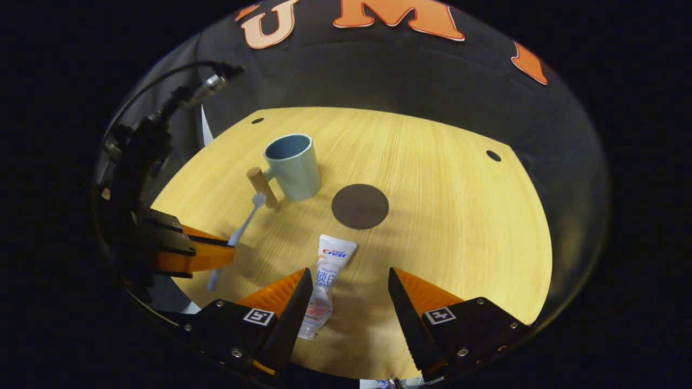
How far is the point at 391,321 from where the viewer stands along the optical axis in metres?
0.161

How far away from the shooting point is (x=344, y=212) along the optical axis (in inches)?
10.71

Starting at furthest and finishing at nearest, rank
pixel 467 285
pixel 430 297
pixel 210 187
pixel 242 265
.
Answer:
pixel 210 187 > pixel 242 265 > pixel 467 285 > pixel 430 297

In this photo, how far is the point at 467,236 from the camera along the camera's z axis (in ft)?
0.758

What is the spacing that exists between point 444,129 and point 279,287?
0.579 m

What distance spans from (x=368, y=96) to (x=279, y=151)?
0.399m

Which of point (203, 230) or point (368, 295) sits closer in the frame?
point (368, 295)

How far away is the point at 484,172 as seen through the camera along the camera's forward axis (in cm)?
31.6

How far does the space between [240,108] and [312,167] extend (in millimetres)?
626

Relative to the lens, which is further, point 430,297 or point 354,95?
point 354,95

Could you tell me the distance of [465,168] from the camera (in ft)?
1.069

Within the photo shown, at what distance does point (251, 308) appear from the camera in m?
0.068

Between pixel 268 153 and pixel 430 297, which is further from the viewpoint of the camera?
pixel 268 153

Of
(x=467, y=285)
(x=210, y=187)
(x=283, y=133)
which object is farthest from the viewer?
(x=283, y=133)

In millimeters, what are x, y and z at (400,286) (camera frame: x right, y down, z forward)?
(40, 74, 111)

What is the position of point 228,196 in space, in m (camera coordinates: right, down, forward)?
(-0.259, -0.009, 0.317)

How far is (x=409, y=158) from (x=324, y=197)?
21.2 centimetres

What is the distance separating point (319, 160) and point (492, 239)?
0.389 metres

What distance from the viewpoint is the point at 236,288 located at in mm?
193

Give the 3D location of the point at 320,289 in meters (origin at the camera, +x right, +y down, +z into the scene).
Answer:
(-0.027, 0.104, 0.155)

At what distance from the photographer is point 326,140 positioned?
41.8 cm

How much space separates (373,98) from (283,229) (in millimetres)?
511

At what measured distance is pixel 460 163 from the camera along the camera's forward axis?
0.336 m
